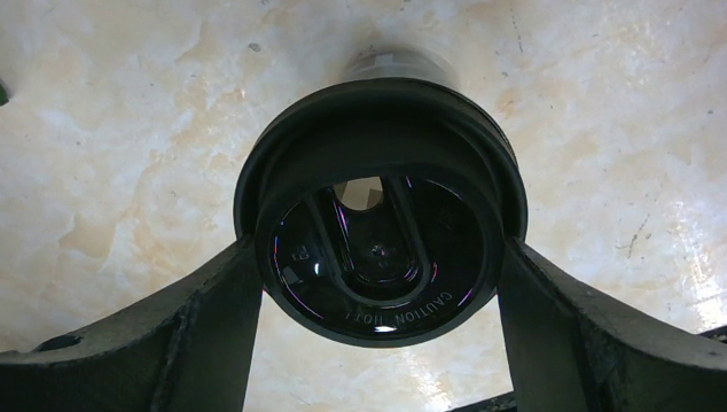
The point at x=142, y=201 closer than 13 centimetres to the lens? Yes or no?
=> no
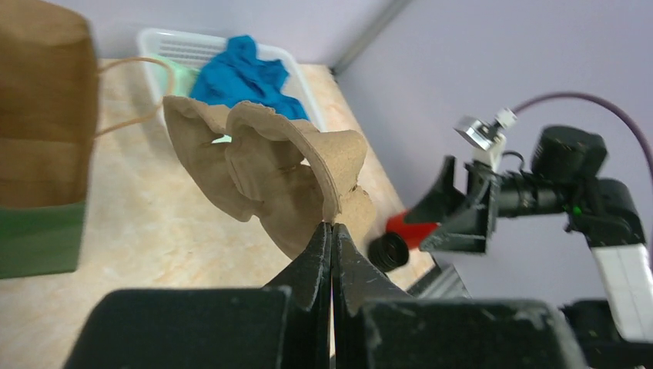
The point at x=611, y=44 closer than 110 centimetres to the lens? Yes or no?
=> yes
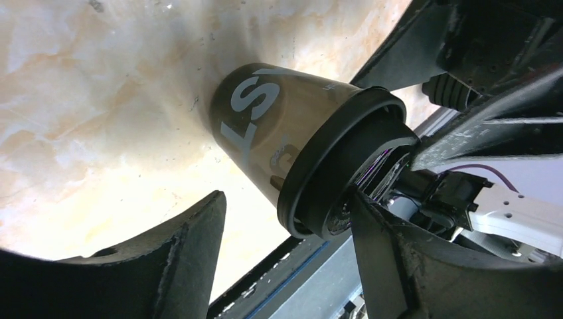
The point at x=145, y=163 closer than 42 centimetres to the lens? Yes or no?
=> yes
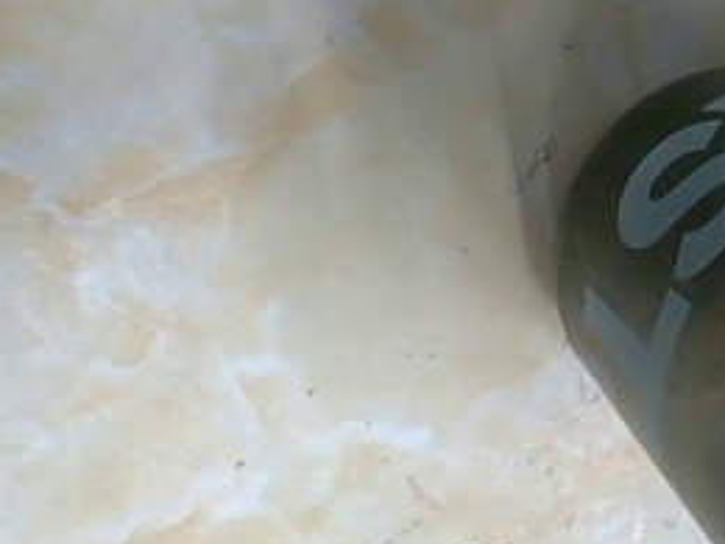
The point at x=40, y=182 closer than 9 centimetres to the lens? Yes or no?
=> no
